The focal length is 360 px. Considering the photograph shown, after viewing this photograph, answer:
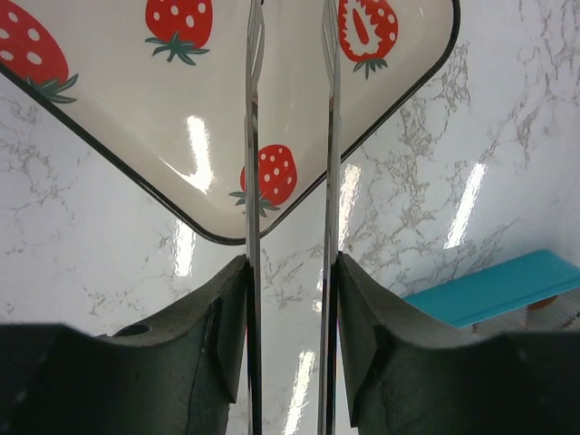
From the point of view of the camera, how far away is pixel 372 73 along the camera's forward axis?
27.7 cm

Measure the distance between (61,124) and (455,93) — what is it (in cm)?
31.5

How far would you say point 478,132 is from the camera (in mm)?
307

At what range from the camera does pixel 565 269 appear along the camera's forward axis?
318mm

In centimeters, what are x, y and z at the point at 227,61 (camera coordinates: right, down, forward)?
(-5.0, -11.8, 26.4)

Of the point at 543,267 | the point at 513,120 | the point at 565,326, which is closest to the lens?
the point at 513,120

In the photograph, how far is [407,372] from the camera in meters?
0.055

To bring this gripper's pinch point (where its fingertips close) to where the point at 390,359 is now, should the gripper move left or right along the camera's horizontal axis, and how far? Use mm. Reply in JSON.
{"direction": "right", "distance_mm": 19}

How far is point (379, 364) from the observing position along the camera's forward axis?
2.83 inches

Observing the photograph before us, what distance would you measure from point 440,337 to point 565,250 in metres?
0.384

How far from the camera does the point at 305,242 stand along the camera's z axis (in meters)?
0.325

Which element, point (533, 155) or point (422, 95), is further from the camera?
point (533, 155)

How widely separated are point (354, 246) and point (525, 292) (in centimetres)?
15.5

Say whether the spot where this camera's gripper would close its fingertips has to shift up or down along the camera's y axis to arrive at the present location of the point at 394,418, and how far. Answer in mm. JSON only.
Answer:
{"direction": "down", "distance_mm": 20}

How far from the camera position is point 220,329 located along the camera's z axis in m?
0.089

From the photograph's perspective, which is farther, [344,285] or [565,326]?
[565,326]

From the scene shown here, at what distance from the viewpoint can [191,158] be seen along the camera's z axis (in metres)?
0.285

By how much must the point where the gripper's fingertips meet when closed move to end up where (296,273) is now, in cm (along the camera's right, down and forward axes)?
(0.3, 3.2, 18.5)

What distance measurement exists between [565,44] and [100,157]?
0.389 metres

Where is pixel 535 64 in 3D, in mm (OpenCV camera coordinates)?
(200, -128, 292)

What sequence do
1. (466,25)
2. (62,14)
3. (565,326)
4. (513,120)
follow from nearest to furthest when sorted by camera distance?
(62,14), (466,25), (513,120), (565,326)

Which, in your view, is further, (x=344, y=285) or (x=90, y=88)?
(x=90, y=88)

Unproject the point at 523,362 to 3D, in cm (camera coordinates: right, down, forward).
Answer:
(2.1, 1.3, 3.3)

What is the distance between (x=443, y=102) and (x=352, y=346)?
0.257m

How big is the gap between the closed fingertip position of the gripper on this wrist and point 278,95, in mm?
171

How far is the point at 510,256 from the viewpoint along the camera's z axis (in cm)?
35.4

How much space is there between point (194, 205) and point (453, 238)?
0.793 feet
